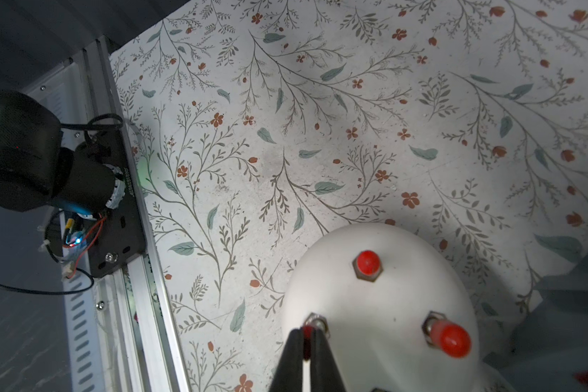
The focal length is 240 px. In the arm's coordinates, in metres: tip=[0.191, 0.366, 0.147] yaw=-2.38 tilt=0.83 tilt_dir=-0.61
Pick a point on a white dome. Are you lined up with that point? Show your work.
White dome: pixel (385, 304)
Where the gripper would land if it went straight down: (341, 318)
Gap right in the image ≈ 0.031 m
Gap up in the image ≈ 0.013 m
Image right, in the arm's axes = (cos(yaw), sin(yaw)) = (cos(-2.38), sin(-2.38)) = (-0.724, -0.690)
Image up, in the arm's axes = (-sin(yaw), cos(yaw)) = (0.690, -0.724)
Move = gap right · image right + gap up · image up = 0.031 · (-0.724, -0.690) + 0.013 · (0.690, -0.724) = (-0.013, -0.031) m
Target = tip + move = (0.191, 0.366) + (-0.013, -0.031) = (0.178, 0.335) m
Length of the move = √((-0.013)² + (-0.031)²) = 0.034 m
Lined up (within 0.02 m)? 0.034 ≥ 0.02, so no
